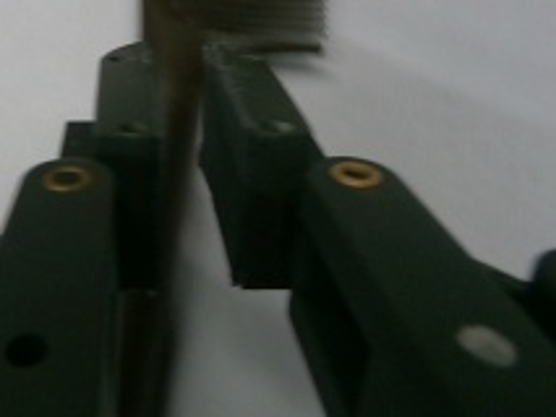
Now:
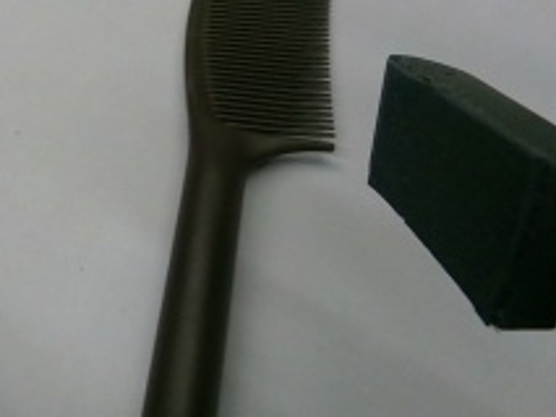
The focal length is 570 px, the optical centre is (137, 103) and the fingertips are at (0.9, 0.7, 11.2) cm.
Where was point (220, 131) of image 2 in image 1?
[177, 30]
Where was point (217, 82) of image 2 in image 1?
out of view
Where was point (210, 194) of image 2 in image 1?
[162, 108]
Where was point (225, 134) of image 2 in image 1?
[184, 33]
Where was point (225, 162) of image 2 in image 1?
[181, 70]
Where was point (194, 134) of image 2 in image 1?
[147, 33]
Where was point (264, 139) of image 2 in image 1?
[233, 36]
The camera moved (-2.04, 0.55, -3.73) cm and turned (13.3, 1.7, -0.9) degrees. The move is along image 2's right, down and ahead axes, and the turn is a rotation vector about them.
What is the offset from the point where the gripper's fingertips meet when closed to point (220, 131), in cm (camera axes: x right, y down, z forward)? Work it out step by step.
In image 1: (177, 30)
Lens distortion: small
With the camera's turn undone = (177, 30) rotated by (-13.3, -1.7, 0.9) degrees = (160, 163)
Shift in x = 160 − 220 = -60 px
Pixels from centre = 160 − 137 = 23 px
Depth = (focal length × move right − pixels from centre × move ahead) / shift = (570 × (-2.04) − 23 × (-3.73)) / (-60) = (-1162.8 − (-85.79)) / (-60) = -1077.01 / (-60) = 18.0 cm
Right of the camera = (x − centre x) × depth / focal length = (220 − 137) × 18.0 / 570 = 2.6 cm
Down from the camera = (y − centre y) × depth / focal length = (131 − 103) × 18.0 / 570 = 0.9 cm
Offset = (right, down, depth) − fingertips = (2.6, 0.9, 18.0) − (0.9, 0.7, 11.2) = (1.7, 0.2, 6.8) cm
Would closing now pinch that exact spot? no
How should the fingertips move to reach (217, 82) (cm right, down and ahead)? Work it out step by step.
In image 1: out of view, so can't triangulate
Depth ≈ 19.4 cm
Right of the camera = (x − centre x) × depth / focal length = (217 − 137) × 19.4 / 570 = 2.7 cm
Down from the camera = (y − centre y) × depth / focal length = (82 − 103) × 19.4 / 570 = -0.7 cm
Offset = (right, down, depth) − fingertips = (2.7, -0.7, 19.4) − (0.9, 0.7, 11.2) = (1.8, -1.4, 8.2) cm
Would closing now pinch that exact spot? no
